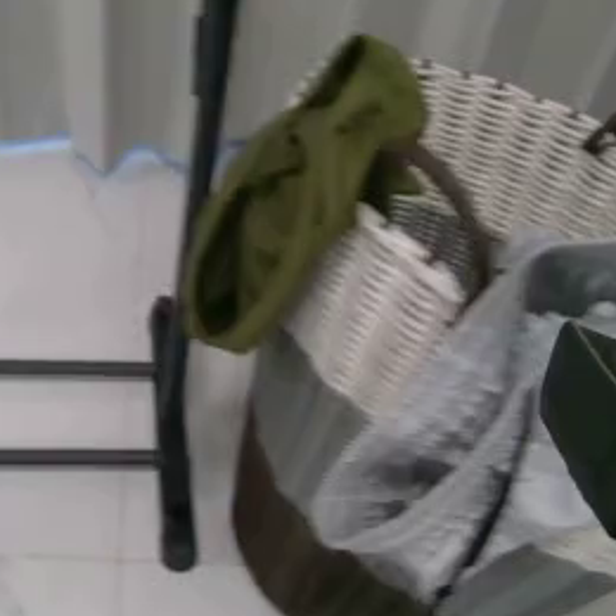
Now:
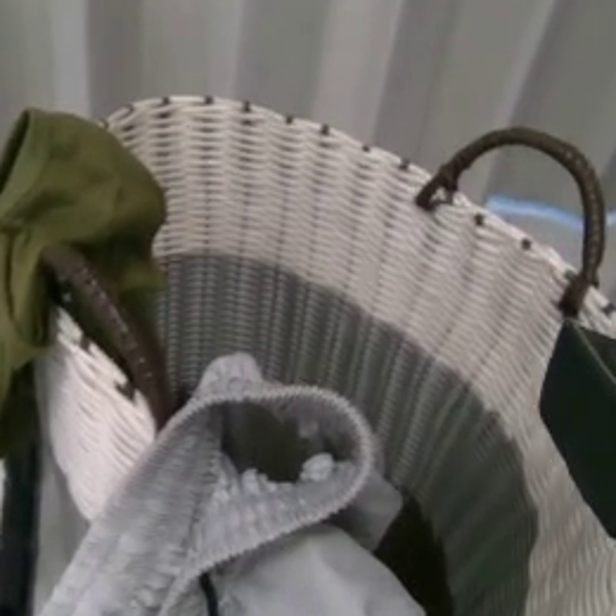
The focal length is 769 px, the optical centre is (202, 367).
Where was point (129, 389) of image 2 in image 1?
[430, 259]
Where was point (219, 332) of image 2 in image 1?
hidden
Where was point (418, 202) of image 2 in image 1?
[585, 146]
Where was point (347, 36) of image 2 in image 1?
[445, 21]
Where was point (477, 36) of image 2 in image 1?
[563, 25]
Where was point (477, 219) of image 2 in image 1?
out of view
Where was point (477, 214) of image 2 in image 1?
out of view
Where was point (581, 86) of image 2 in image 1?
out of view
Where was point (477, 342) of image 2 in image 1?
out of view
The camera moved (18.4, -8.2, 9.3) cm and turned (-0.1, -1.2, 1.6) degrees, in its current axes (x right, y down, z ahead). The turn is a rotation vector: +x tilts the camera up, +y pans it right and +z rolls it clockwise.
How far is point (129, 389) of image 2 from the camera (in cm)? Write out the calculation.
Match in image 1: (430, 259)
Lens distortion: small
With the camera's turn undone = (430, 259) rotated by (0.1, 1.2, -1.6) degrees = (445, 250)
Shift in x = 445 - 129 = 316 px
Pixels from centre = 445 - 202 = 243 px
Depth = (focal length * move right - pixels from centre * move ahead) / shift = (769 * 18.4 - 243 * 9.3) / 316 = (14149.6 - 2259.9) / 316 = 11889.7 / 316 = 37.6 cm
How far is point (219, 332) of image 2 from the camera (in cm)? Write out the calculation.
Match in image 1: hidden, so can't triangulate
Depth by eye ~ 73.6 cm
